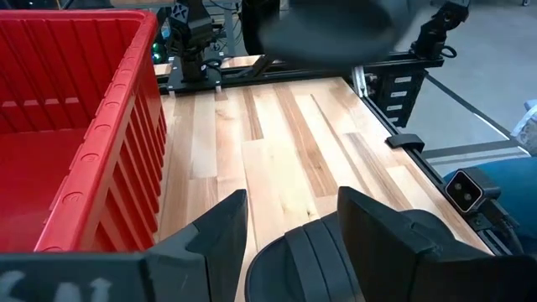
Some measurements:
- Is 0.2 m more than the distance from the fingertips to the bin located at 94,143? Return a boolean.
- true
